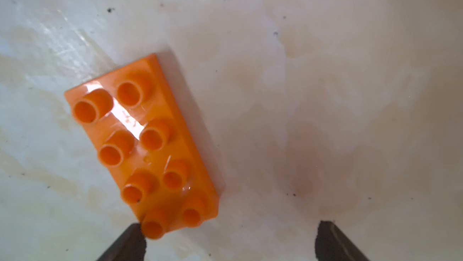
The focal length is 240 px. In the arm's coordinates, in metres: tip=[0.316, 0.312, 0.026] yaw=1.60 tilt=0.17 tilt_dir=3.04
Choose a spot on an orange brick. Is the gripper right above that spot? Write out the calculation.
Orange brick: pixel (124, 106)
Where the gripper would land: (229, 210)
Error right in the picture ~ -0.037 m
Error up in the picture ~ 0.051 m
Picture right, in the arm's axes = (cos(yaw), sin(yaw)) = (cos(1.60), sin(1.60)) = (-0.029, 1.000)
Picture up, in the arm's axes = (-sin(yaw), cos(yaw)) = (-1.000, -0.029)
Move = error right * picture right + error up * picture up = -0.037 * (-0.029, 1.000) + 0.051 * (-1.000, -0.029) = (-0.050, -0.038) m
Goal = tip + move = (0.316, 0.312) + (-0.050, -0.038) = (0.266, 0.274) m
Distance to move = sqrt((-0.050)**2 + (-0.038)**2) = 0.063 m
Lined up (within 0.02 m)? 0.063 >= 0.02, so no
